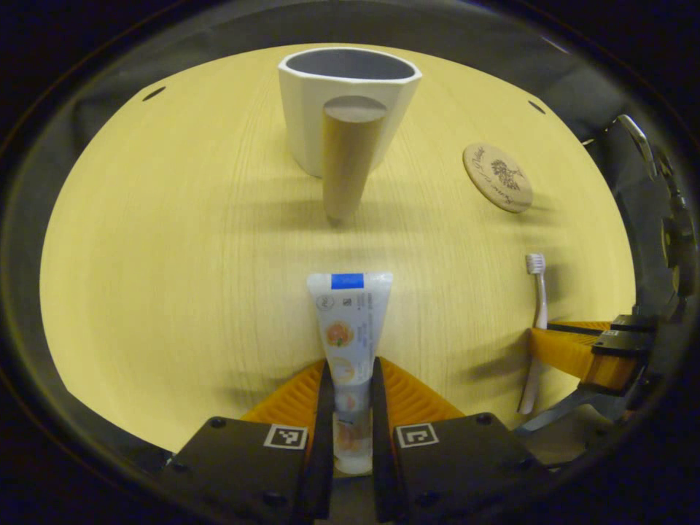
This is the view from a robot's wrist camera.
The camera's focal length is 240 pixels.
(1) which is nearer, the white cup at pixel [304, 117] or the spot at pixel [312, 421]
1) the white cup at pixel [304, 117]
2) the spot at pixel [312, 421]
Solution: 2) the spot at pixel [312, 421]
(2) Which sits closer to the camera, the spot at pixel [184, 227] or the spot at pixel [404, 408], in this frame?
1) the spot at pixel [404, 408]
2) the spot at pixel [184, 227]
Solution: 1) the spot at pixel [404, 408]
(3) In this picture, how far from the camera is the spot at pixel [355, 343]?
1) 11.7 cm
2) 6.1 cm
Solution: 1) 11.7 cm
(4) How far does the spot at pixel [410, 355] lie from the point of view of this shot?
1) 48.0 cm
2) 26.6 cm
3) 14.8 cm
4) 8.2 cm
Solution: 3) 14.8 cm
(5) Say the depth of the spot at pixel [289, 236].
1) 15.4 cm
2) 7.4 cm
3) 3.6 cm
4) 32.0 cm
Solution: 1) 15.4 cm
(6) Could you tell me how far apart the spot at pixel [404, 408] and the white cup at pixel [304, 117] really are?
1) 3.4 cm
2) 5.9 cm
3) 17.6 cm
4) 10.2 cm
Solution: 3) 17.6 cm
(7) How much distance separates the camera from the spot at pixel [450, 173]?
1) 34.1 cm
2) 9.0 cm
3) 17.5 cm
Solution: 3) 17.5 cm
